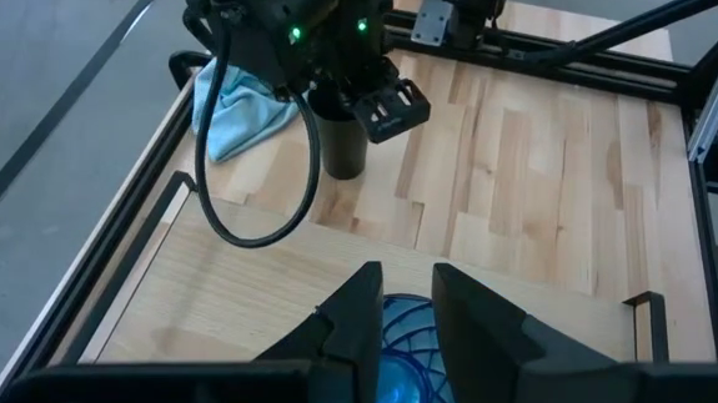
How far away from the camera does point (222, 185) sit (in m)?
0.552

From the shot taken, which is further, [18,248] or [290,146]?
[18,248]

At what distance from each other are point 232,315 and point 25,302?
135.3cm

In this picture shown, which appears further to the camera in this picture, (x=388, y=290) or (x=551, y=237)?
(x=551, y=237)

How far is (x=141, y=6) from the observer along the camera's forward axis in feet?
6.487

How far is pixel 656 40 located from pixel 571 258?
0.454 metres

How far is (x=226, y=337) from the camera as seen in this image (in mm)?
315

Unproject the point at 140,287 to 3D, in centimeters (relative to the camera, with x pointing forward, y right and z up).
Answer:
(33.4, -17.9, -7.1)

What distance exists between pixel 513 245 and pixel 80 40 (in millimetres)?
2133

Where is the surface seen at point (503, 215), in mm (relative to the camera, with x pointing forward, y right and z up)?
(530, 192, -18)

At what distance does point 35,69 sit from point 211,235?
198.3 centimetres

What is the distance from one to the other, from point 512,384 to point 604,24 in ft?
2.729

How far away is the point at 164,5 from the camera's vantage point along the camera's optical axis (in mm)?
1984

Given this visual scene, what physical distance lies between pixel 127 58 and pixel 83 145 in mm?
480

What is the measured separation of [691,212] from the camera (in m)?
0.532

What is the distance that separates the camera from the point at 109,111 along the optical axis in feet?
5.433

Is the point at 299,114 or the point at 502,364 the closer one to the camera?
the point at 502,364

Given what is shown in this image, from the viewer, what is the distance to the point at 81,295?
0.475 metres

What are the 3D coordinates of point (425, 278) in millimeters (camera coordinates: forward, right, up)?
(339, 56, -65)

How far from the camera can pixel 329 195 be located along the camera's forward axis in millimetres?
545

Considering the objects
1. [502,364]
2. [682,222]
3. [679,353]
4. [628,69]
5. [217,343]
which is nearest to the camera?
[502,364]

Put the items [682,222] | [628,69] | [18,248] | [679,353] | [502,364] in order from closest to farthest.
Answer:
1. [502,364]
2. [679,353]
3. [682,222]
4. [628,69]
5. [18,248]

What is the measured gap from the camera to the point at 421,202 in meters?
0.539
